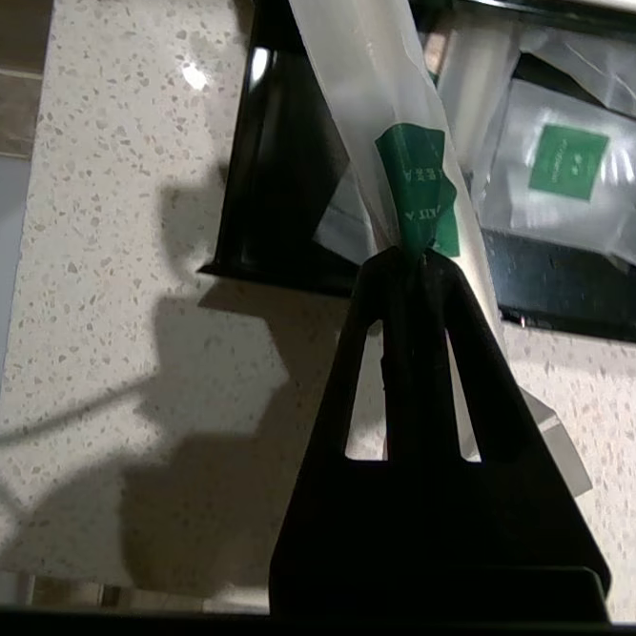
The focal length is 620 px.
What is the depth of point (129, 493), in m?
0.300
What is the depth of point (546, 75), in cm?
27.3
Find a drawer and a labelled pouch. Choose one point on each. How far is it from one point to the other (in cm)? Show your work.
Drawer: at (281, 141), depth: about 28.7 cm
Labelled pouch: at (572, 165), depth: about 27.2 cm
Gap across the image: about 13.0 cm
Depth gap = 28.7 - 27.2 = 1.5 cm
Total distance = sqrt(gap across the image^2 + depth gap^2) = sqrt(13.0^2 + 1.5^2) = 13.1 cm
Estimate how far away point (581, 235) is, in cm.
27.7
